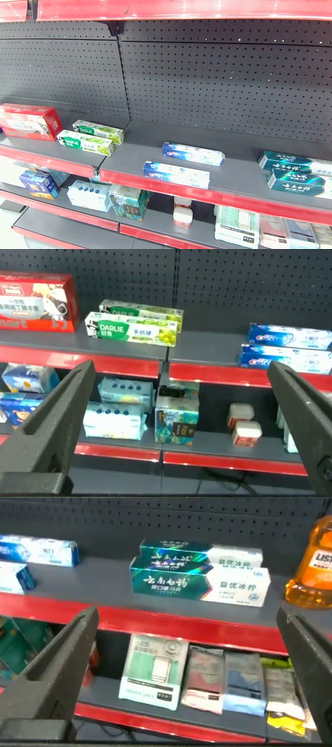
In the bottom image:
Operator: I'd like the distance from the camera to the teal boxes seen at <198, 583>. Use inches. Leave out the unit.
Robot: 13.6
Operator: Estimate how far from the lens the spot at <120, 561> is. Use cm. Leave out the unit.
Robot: 47.2
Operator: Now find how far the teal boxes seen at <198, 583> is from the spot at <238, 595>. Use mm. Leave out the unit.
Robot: 62
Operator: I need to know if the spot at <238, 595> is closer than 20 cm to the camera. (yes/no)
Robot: no
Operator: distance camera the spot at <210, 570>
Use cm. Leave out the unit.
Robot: 34.2
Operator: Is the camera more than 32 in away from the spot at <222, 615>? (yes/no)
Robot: no
